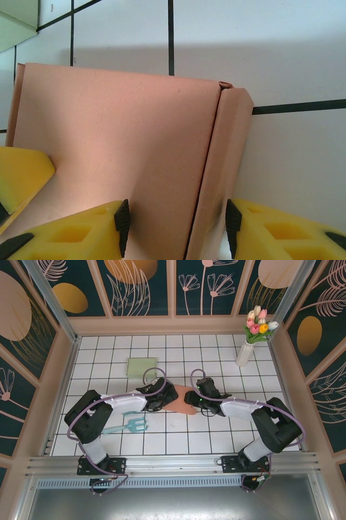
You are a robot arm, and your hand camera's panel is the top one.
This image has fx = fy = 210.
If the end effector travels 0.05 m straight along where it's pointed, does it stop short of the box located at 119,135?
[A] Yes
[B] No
[B] No
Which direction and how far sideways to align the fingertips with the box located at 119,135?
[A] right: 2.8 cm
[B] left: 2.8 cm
[B] left: 2.8 cm
